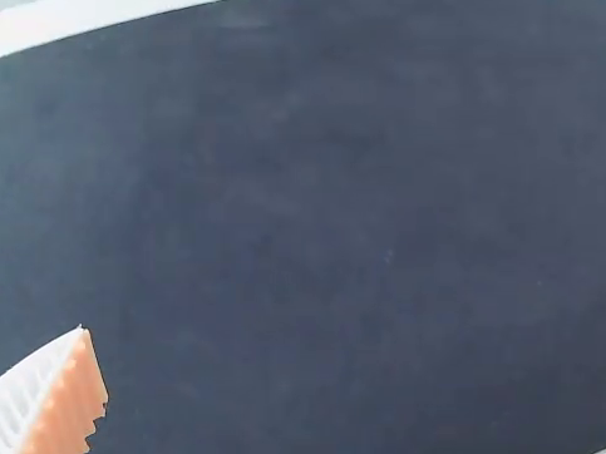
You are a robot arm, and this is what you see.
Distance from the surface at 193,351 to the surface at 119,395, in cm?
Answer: Estimated: 6.6 cm.
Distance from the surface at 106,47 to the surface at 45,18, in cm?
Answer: Estimated: 15.1 cm.
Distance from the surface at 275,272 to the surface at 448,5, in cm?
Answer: Estimated: 45.7 cm.
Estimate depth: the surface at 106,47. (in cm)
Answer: 77.0 cm.
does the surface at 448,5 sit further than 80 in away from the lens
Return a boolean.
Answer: False
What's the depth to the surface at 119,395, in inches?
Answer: About 18.4 in from the camera.
